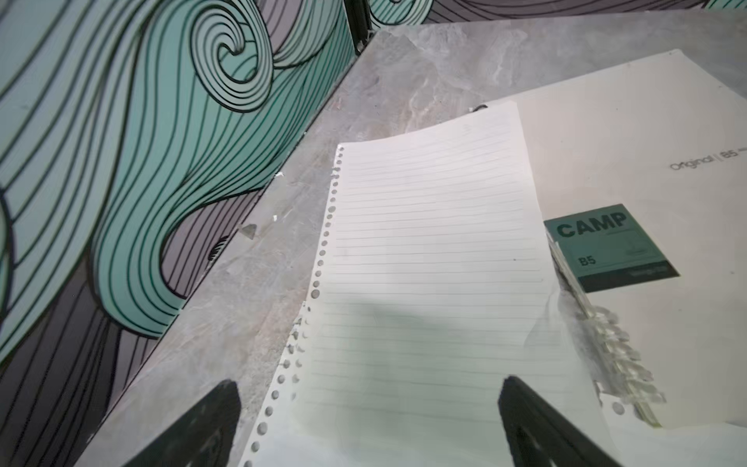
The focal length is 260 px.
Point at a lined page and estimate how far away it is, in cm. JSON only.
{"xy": [434, 281], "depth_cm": 19.6}
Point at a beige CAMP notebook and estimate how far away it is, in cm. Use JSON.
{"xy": [636, 132], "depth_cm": 21.7}
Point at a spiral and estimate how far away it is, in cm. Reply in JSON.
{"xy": [221, 18], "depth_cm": 27.1}
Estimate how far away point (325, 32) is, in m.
0.408
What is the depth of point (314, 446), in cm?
16.1
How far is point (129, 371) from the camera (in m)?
0.261
